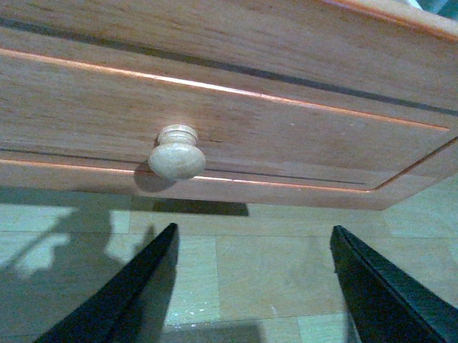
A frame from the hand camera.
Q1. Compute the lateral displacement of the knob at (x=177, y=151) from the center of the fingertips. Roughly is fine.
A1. 3 centimeters to the left.

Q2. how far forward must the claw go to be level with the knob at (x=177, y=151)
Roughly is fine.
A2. Roughly 4 centimeters.

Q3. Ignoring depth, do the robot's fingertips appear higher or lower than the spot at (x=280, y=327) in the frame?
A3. Higher.

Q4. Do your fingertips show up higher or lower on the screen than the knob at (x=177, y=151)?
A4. Lower.

